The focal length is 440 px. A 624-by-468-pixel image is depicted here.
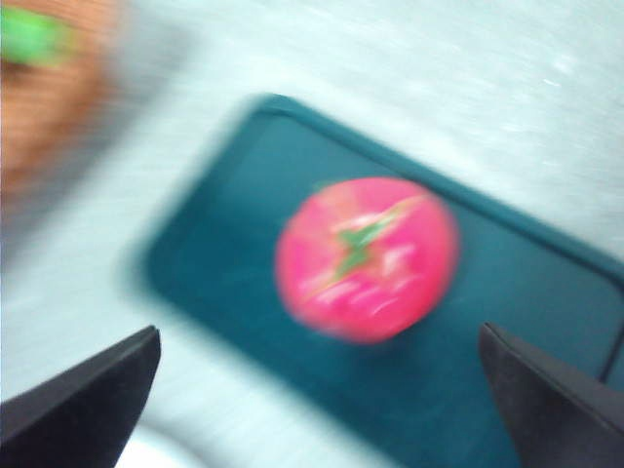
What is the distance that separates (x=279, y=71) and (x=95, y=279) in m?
0.18

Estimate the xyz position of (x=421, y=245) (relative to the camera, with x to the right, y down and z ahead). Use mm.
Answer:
(44, 5, 188)

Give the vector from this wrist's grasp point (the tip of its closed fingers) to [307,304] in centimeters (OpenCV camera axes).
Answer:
(-0.6, 0.2, 7.2)

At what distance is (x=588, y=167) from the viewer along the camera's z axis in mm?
264

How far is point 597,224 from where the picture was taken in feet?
0.82

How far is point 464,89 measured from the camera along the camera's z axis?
288 mm

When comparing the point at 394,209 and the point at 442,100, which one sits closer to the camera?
the point at 394,209

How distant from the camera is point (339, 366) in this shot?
0.766 feet

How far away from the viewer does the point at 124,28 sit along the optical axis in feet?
1.07

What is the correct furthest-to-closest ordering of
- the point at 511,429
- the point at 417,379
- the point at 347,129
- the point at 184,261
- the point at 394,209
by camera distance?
the point at 347,129 > the point at 184,261 > the point at 417,379 > the point at 394,209 > the point at 511,429

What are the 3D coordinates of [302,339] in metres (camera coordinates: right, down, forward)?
(-0.009, 0.058, 0.239)

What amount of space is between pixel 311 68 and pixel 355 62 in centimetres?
3.0

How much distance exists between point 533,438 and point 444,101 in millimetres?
232

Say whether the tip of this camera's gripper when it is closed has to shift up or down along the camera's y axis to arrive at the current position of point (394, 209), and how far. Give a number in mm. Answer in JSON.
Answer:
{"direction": "up", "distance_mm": 40}

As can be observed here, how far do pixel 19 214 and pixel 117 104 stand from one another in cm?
9.6

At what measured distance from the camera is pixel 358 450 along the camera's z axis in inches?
8.69

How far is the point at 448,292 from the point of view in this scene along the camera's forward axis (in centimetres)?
24.2

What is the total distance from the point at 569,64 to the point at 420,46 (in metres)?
0.10

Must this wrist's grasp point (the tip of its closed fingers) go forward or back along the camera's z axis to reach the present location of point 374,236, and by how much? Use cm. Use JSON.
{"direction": "forward", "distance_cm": 6.6}

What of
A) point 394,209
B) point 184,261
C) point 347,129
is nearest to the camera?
point 394,209

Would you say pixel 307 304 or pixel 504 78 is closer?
pixel 307 304

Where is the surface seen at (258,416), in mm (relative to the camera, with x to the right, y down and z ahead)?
(-32, 97, 231)

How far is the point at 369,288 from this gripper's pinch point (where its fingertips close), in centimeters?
6.7

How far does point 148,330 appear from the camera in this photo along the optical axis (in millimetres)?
118

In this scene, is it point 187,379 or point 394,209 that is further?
point 187,379

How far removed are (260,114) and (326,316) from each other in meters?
0.16

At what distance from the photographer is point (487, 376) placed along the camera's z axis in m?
0.12
